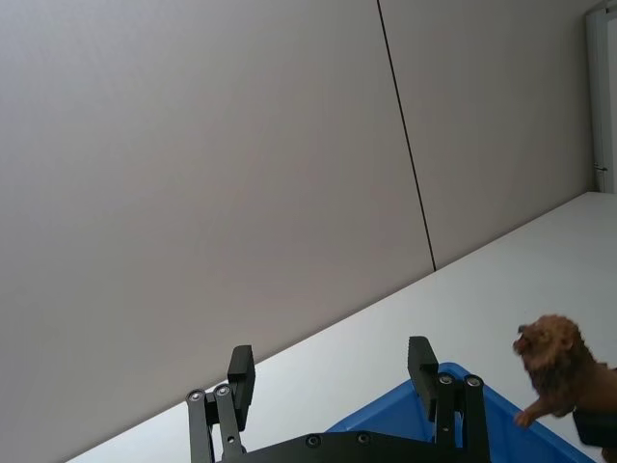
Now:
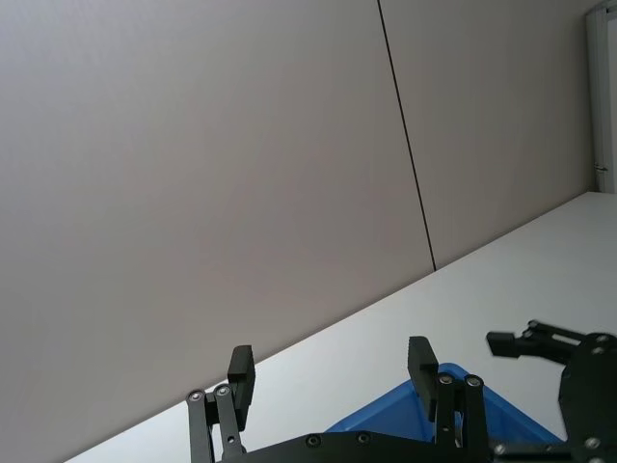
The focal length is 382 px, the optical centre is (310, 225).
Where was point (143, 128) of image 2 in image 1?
[144, 129]
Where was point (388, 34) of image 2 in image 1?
[388, 34]
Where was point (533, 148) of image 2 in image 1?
[533, 148]
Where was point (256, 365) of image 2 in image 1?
[257, 364]
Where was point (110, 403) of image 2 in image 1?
[111, 403]
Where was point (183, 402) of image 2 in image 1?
[184, 402]
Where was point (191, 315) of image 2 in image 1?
[192, 316]
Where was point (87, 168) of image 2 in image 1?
[88, 169]
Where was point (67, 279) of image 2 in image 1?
[68, 279]
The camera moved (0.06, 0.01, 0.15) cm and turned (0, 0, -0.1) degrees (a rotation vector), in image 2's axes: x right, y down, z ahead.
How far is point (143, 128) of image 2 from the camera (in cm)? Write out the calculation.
In image 1: (144, 129)
Lens distortion: small
Without the rotation = (144, 129) rotated by (0, 0, 0.1) degrees = (144, 129)
Disparity in x = 144 − 143 = 1 px, too small to triangulate
Depth by eye ≈ 46.1 cm
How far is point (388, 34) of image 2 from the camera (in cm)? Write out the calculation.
In image 1: (388, 34)
Lens distortion: small
Without the rotation = (388, 34) rotated by (0, 0, 0.1) degrees = (388, 34)
Disparity in x = 388 − 388 = 0 px, too small to triangulate
Depth by eye ≈ 56.2 cm
